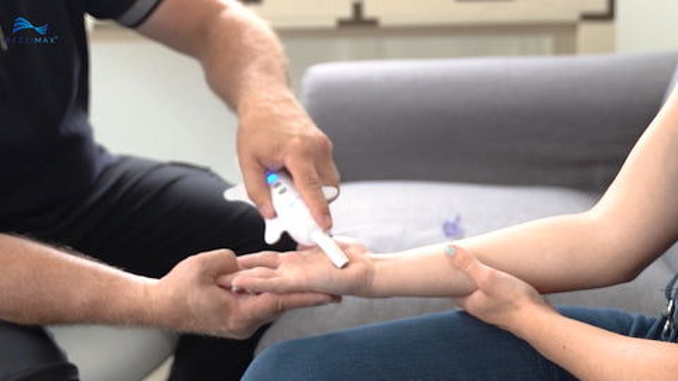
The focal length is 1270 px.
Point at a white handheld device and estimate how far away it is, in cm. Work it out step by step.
Pixel: (293, 216)
Edge pixels: (238, 185), (348, 258)
Size in pixels = √((348 - 238)² + (258 - 185)²) = 132 px
True size ≈ 14.5 cm
Distance from the camera = focal length · true size / size in pixels = 1270 · 14.5 / 132 = 139.5 cm
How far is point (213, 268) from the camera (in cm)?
140.7
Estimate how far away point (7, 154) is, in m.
1.55
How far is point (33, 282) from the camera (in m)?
1.40
